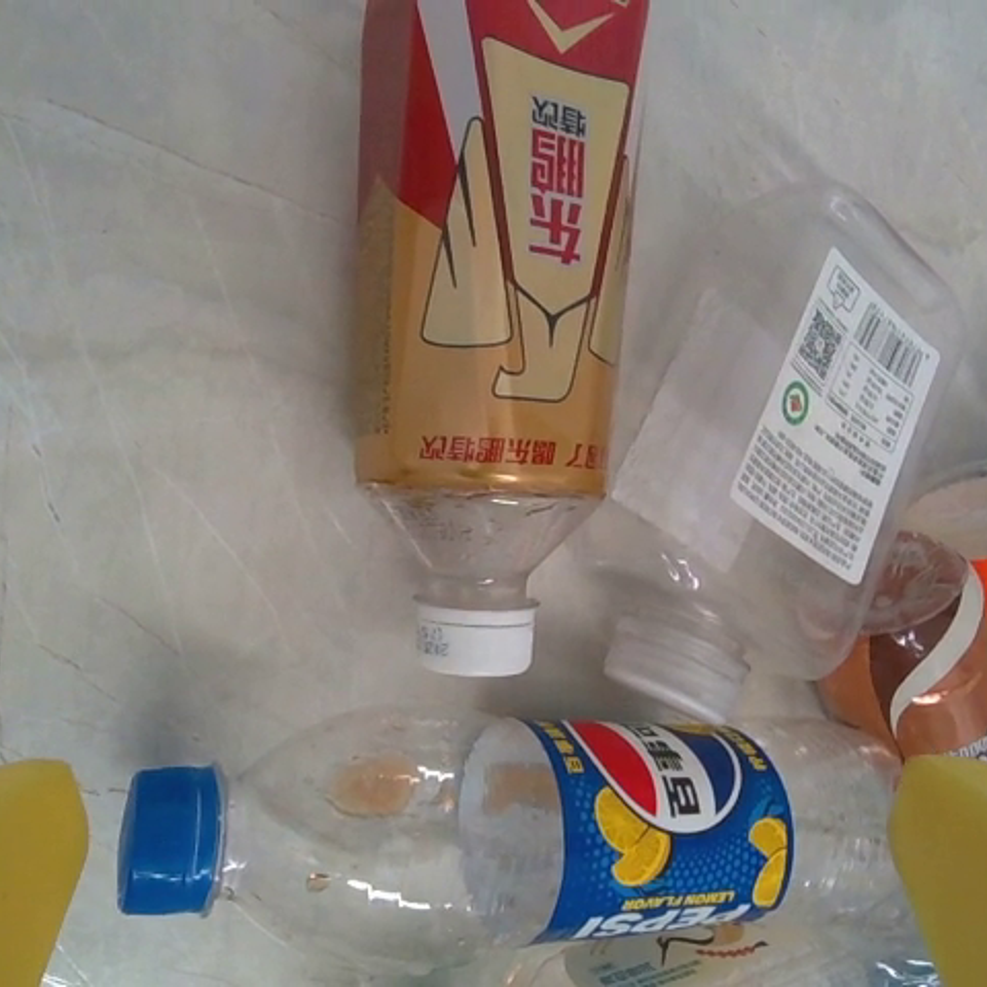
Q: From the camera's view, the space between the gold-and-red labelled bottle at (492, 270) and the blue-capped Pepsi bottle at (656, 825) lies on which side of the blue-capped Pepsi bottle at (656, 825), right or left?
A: Left
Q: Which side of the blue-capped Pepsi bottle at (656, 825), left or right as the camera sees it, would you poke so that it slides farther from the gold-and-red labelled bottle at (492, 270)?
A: Left
